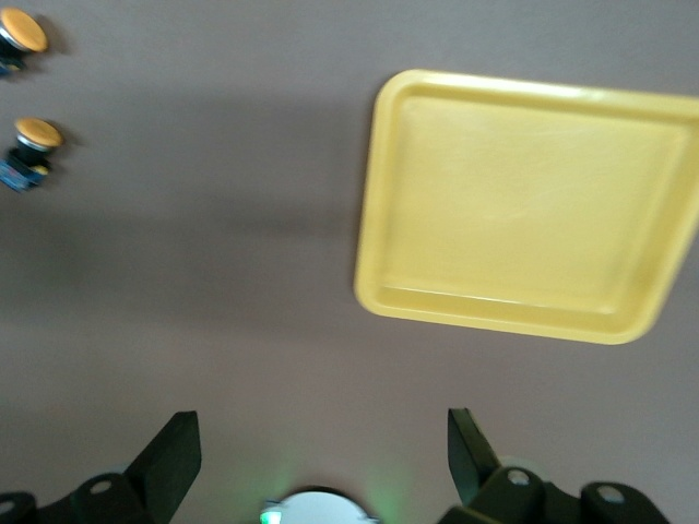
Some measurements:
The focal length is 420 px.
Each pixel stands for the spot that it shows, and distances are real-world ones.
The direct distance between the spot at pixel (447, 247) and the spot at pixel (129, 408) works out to 20.5 inches.
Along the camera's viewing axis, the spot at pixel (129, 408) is 24.6 inches out.
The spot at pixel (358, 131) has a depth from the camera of 17.2 inches.
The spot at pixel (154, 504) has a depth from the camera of 4.6 inches.
